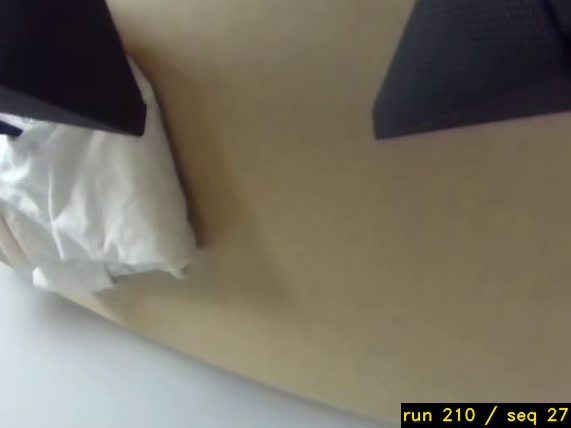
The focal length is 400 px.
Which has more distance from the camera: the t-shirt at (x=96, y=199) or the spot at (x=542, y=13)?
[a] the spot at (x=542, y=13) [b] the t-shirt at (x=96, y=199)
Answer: [b] the t-shirt at (x=96, y=199)
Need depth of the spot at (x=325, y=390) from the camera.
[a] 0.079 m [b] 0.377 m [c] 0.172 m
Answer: [b] 0.377 m
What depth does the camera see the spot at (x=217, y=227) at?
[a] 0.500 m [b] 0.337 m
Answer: [b] 0.337 m
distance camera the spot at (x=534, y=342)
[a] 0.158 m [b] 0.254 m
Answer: [b] 0.254 m
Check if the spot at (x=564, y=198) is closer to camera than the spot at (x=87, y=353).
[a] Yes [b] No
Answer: [a] Yes
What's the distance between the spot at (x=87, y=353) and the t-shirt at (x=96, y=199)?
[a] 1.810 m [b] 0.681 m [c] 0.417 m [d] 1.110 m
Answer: [c] 0.417 m
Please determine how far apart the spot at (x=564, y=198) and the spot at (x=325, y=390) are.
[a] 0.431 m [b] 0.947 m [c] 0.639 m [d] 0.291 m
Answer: [d] 0.291 m
